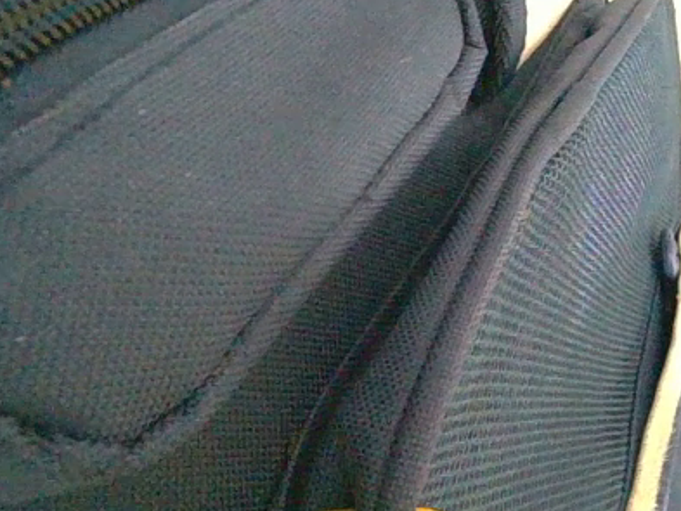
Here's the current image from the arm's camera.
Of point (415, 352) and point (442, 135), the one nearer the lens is point (415, 352).
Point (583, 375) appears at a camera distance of 14 cm.
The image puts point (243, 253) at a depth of 10 cm.
